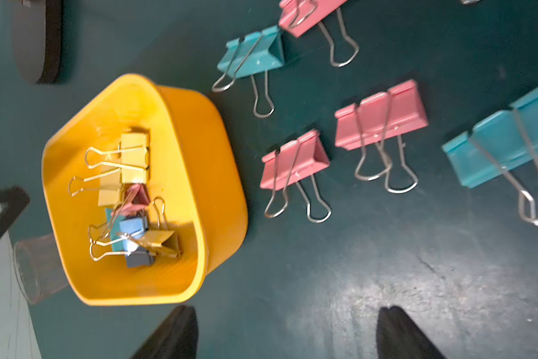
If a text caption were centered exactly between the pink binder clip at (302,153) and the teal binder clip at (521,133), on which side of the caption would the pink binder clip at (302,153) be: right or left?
left

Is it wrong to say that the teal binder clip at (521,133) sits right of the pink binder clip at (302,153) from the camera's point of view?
no

